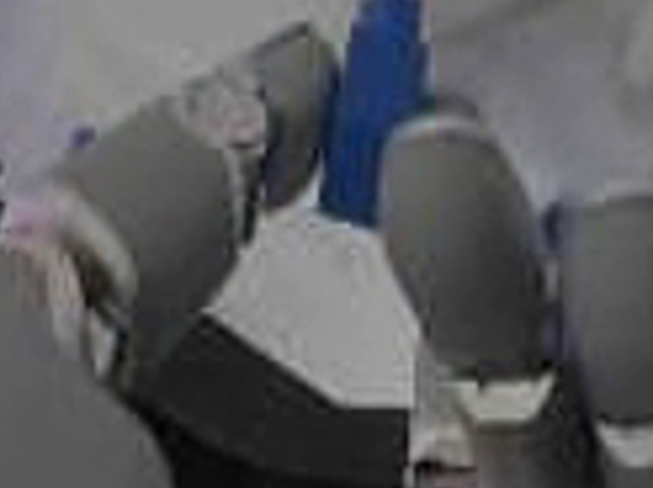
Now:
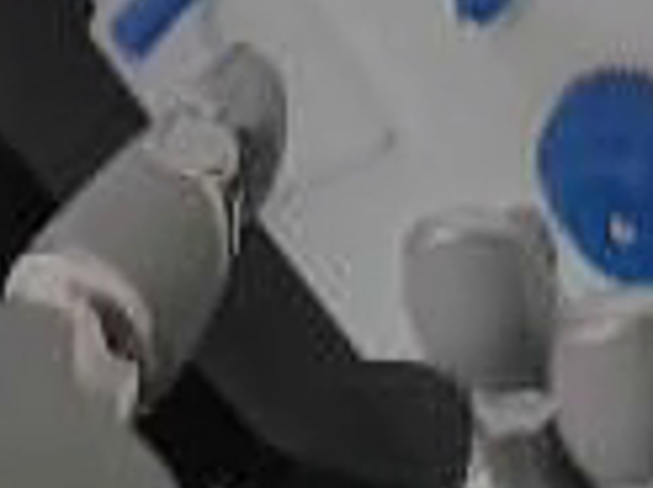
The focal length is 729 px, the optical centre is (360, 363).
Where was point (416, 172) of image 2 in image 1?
[378, 281]
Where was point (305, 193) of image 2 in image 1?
[257, 300]
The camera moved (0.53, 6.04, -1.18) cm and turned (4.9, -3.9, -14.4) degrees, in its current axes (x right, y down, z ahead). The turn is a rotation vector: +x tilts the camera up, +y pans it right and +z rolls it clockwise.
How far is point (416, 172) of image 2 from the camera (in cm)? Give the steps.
In image 1: (378, 281)
Lens distortion: too large to triangulate
Depth by eye ≈ 26.9 cm
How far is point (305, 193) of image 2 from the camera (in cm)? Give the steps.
In image 1: (257, 300)
Lens distortion: too large to triangulate
Depth by eye ≈ 33.5 cm
